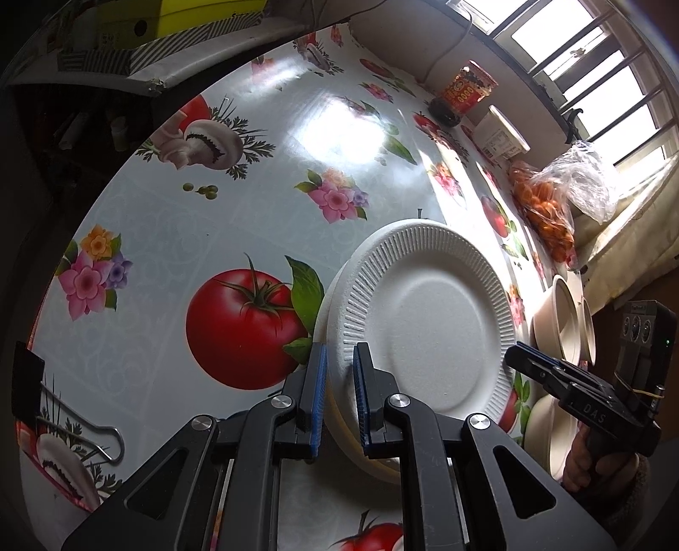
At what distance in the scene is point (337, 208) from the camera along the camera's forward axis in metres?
0.190

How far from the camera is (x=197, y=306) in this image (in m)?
0.127

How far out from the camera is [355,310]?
0.138 metres

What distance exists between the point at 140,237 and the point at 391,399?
156 millimetres

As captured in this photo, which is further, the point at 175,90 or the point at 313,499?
the point at 175,90

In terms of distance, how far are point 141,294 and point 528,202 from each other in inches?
23.04

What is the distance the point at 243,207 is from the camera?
6.22 inches

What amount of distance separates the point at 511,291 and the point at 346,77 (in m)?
0.372

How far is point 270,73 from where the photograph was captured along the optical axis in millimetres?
210

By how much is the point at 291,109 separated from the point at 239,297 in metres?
0.194

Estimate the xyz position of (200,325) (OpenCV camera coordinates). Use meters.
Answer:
(-0.073, 0.022, 0.124)

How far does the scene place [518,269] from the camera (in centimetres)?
30.1

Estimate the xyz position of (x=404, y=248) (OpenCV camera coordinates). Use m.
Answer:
(0.044, -0.024, 0.168)

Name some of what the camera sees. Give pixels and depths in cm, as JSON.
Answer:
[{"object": "printed tablecloth", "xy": [238, 204], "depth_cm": 15.7}]

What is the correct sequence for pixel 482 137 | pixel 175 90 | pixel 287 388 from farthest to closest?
pixel 482 137 > pixel 175 90 > pixel 287 388

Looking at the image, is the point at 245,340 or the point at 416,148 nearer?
the point at 245,340

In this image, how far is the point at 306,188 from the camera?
0.185m

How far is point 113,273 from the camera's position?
10.8cm
